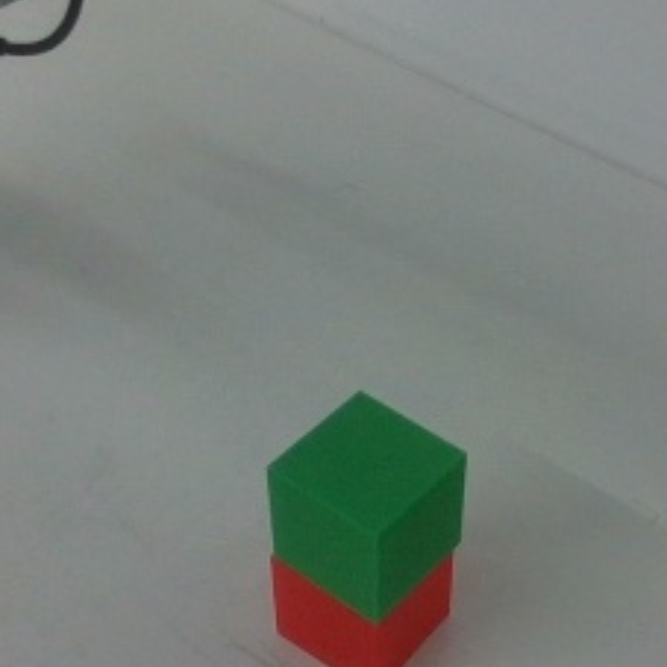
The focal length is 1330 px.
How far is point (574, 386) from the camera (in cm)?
63.4
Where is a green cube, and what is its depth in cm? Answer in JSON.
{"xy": [368, 477], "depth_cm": 45.2}
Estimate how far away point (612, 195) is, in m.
0.734
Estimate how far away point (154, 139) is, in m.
0.752
